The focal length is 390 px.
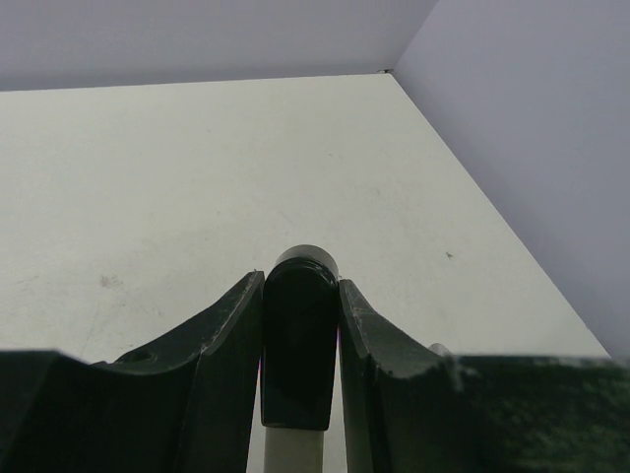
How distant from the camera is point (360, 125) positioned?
0.657 meters

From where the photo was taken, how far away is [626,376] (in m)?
0.033

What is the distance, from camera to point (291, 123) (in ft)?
1.936

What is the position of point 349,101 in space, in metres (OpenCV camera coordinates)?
(0.065, -0.244, 0.681)

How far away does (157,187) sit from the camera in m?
0.442

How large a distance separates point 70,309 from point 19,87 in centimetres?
29.5

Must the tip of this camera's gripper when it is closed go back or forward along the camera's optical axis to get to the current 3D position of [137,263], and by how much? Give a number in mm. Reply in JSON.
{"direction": "forward", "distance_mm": 239}

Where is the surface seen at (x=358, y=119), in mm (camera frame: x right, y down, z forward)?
(79, -208, 664)

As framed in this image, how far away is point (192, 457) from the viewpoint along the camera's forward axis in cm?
7.0

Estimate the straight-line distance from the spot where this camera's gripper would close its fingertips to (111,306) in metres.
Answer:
0.281

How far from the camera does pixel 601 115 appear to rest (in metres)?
0.567

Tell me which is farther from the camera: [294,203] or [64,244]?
[294,203]

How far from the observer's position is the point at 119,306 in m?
0.361

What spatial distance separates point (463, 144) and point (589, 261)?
11.76 inches

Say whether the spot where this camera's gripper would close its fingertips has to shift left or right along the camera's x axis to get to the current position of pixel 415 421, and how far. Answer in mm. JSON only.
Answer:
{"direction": "right", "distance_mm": 18}

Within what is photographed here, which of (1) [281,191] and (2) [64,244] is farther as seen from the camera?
(1) [281,191]

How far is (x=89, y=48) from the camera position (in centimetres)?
45.7

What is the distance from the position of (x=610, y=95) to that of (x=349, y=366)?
667 millimetres

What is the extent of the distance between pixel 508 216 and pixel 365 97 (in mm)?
345

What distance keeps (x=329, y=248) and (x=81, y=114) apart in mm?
336

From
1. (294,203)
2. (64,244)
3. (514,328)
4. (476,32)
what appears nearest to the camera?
(64,244)

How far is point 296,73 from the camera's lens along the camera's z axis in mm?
684

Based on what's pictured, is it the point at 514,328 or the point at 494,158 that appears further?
the point at 494,158

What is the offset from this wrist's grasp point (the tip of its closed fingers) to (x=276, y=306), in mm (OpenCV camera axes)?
(-8, 6, -14)

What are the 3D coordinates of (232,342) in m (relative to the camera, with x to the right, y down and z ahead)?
(-0.020, 0.025, 0.095)

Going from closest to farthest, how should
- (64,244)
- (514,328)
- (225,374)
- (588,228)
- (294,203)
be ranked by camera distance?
1. (225,374)
2. (64,244)
3. (294,203)
4. (514,328)
5. (588,228)

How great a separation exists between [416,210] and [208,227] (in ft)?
1.066
